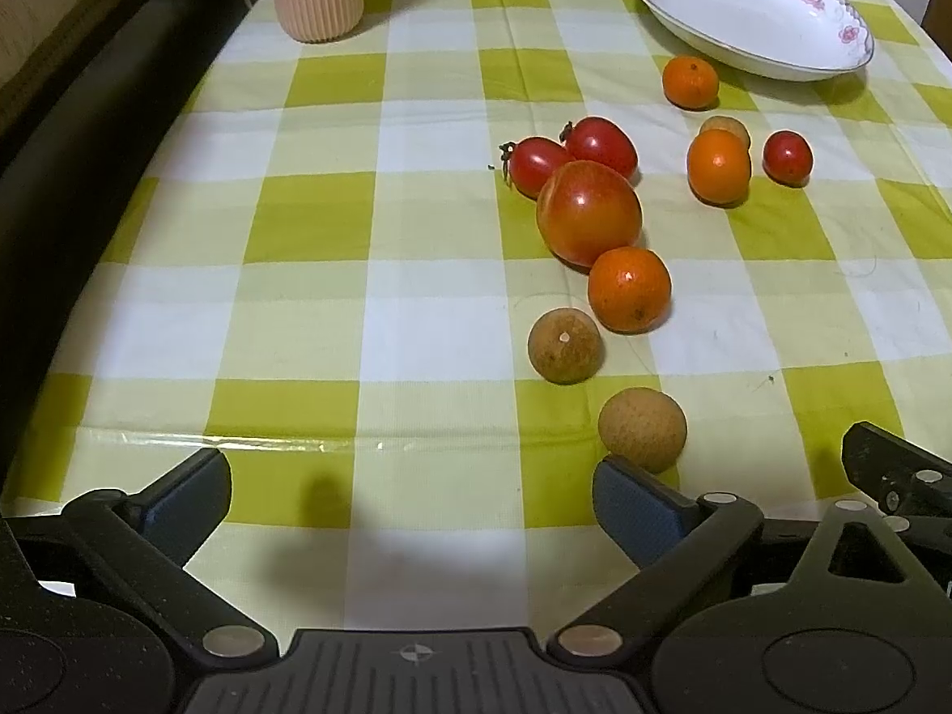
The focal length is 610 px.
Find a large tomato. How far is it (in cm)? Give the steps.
Location: (589, 212)
Opposite edges: (561, 165), (607, 250)
Apparent span = sqrt((607 - 561)^2 + (250 - 165)^2) = 97 px
Physical span: about 3.8 cm
Depth = focal length * physical span / apparent span = 610 * 3.8 / 97 = 23.9 cm
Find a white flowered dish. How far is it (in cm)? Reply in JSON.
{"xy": [751, 11], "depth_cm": 35.9}
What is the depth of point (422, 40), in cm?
35.9
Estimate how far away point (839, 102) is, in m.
0.309
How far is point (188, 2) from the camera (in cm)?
38.3
